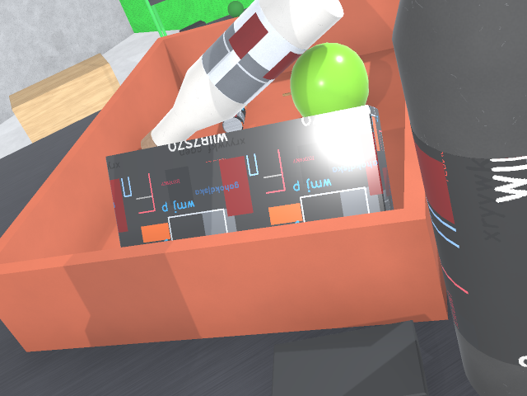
1. Which one's further back, the bottle seen at x=243, y=63 or the box seen at x=252, y=178?
bottle
2. Which one's further back, pixel x=25, y=0 or pixel x=391, y=158?
pixel x=25, y=0
3. Which one's further back, pixel x=399, y=104 or pixel x=324, y=258?
pixel x=399, y=104
4. Which one's further back, pixel x=199, y=228 or pixel x=404, y=73?
pixel x=199, y=228
5. What's the camera depth reading for pixel x=398, y=170 (mm)?
481
6. Please compute the straight-line distance between the bottle seen at x=243, y=63 and the box seen at x=252, y=178. Measure in mm.
161
